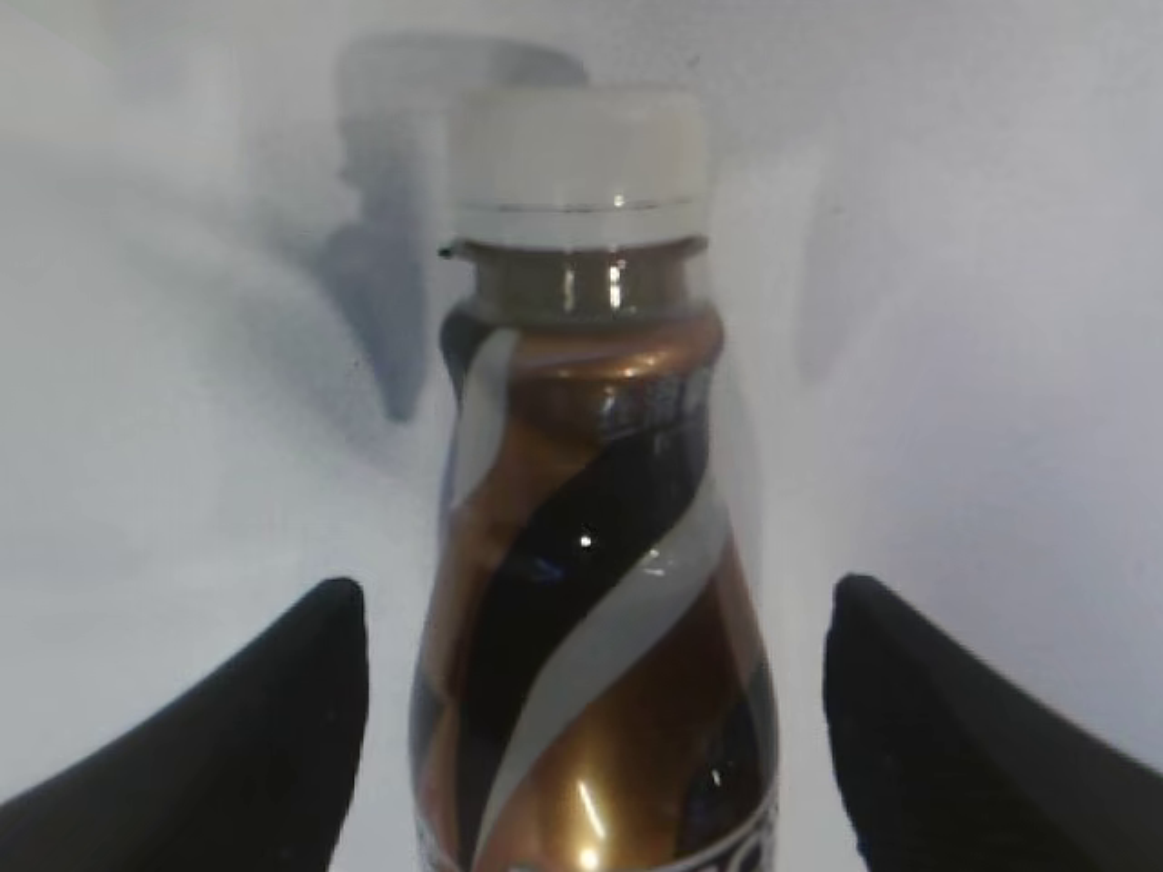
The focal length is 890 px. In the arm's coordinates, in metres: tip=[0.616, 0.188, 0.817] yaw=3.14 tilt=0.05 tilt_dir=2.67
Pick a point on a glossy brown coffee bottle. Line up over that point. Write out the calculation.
Glossy brown coffee bottle: at (595, 707)
Going straight down, the gripper lands at: (599, 642)
Offset right in the picture ≈ -0.001 m
Offset up in the picture ≈ -0.003 m
Picture right, in the arm's axes = (cos(yaw), sin(yaw)) = (cos(3.14), sin(3.14)) = (-1.000, 0.002)
Picture up, in the arm's axes = (-sin(yaw), cos(yaw)) = (-0.002, -1.000)
Move = offset right × picture right + offset up × picture up = -0.001 × (-1.000, 0.002) + (-0.003) × (-0.002, -1.000) = (0.001, 0.003) m
Target = tip + move = (0.616, 0.188) + (0.001, 0.003) = (0.617, 0.191) m
Distance to move = √(0.001² + 0.003²) = 0.003 m
Lined up to begin with (within 0.02 m)? 0.003 < 0.02, so yes
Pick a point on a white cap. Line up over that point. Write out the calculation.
White cap: at (558, 168)
Going straight down, the gripper lands at: (599, 642)
Offset right in the picture ≈ -0.005 m
Offset up in the picture ≈ 0.062 m
Picture right, in the arm's axes = (cos(yaw), sin(yaw)) = (cos(3.14), sin(3.14)) = (-1.000, 0.002)
Picture up, in the arm's axes = (-sin(yaw), cos(yaw)) = (-0.002, -1.000)
Move = offset right × picture right + offset up × picture up = -0.005 × (-1.000, 0.002) + 0.062 × (-0.002, -1.000) = (0.005, -0.062) m
Target = tip + move = (0.616, 0.188) + (0.005, -0.062) = (0.621, 0.126) m
Distance to move = √(0.005² + (-0.062)²) = 0.062 m
Lined up to begin with (within 0.02 m)? 0.062 ≥ 0.02, so no
